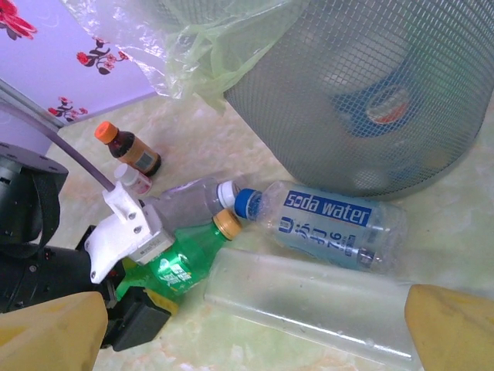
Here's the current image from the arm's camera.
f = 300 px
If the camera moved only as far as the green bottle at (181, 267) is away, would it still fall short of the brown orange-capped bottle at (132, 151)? Yes.
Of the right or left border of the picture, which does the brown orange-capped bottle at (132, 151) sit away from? Right.
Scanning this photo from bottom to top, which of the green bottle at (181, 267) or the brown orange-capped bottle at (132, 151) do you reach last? The brown orange-capped bottle.
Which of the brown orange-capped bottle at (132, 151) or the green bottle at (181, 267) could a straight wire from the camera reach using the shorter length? The green bottle.
